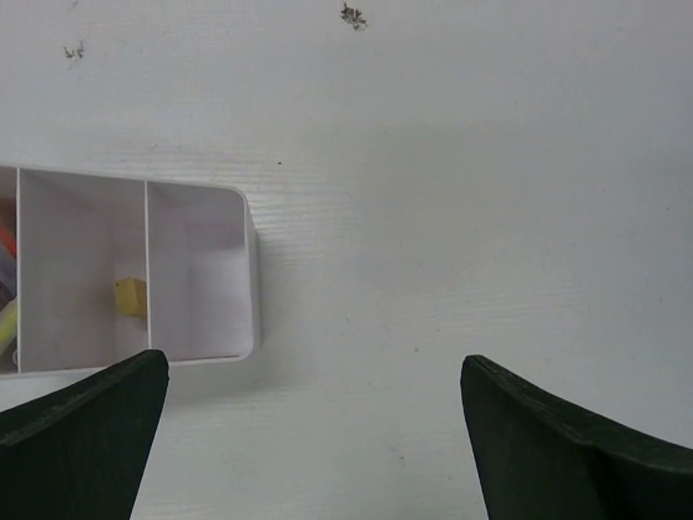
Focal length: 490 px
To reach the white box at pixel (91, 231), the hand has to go left.
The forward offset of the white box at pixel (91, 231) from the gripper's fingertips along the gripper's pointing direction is 5.0in.
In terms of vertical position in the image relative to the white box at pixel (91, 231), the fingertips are further down.
